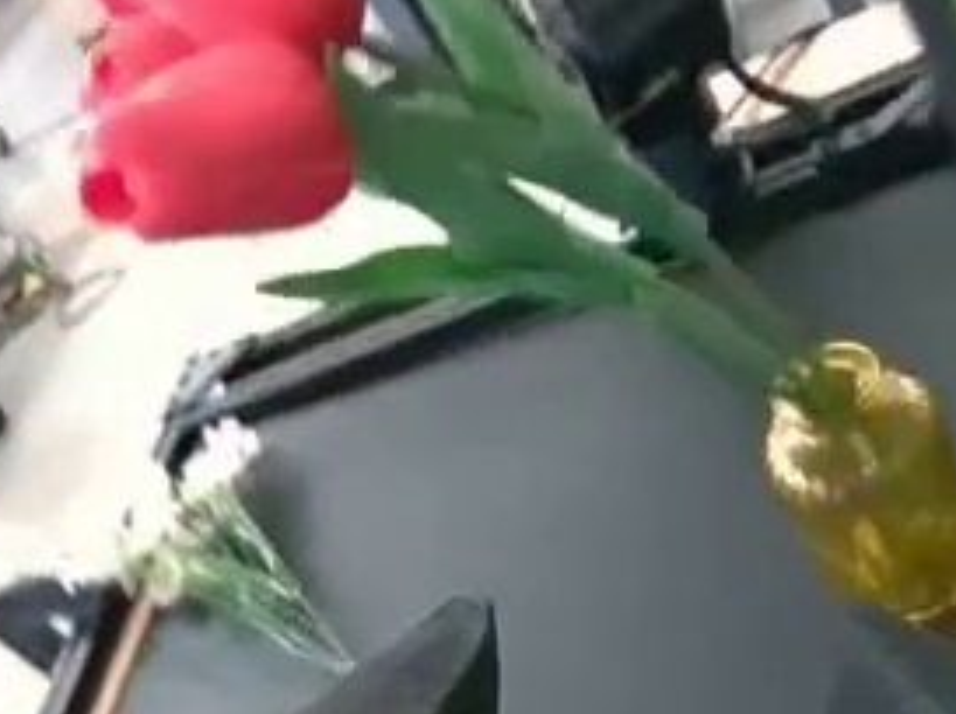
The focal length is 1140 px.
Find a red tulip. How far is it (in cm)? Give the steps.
Position in the image: (218, 148)
Endpoints: (88, 153), (342, 127)
Size in pixels = √((342 - 88)² + (153 - 127)²) = 255 px
Real size ≈ 4.1 cm
Distance = focal length · real size / size in pixels = 1140 · 4.1 / 255 = 18.3 cm
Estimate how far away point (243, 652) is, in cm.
57.9
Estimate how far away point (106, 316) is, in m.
3.565
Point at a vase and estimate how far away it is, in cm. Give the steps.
Position in the image: (863, 463)
Endpoints: (800, 527), (952, 440)
Size in pixels = √((952 - 800)² + (527 - 440)²) = 175 px
Real size ≈ 5.6 cm
Distance = focal length · real size / size in pixels = 1140 · 5.6 / 175 = 36.5 cm
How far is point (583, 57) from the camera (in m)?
0.516
